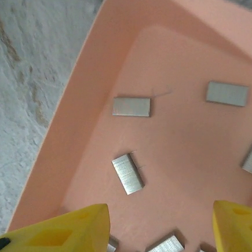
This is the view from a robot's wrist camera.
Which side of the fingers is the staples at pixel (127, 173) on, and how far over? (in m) Something like 0.022 m left.
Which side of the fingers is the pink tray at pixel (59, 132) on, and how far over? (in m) Something like 0.057 m left.
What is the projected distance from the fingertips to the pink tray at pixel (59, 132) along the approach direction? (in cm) Close to 4.4 cm.
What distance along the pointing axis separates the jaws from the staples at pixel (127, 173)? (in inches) The staples at pixel (127, 173) is 2.2 in ahead.
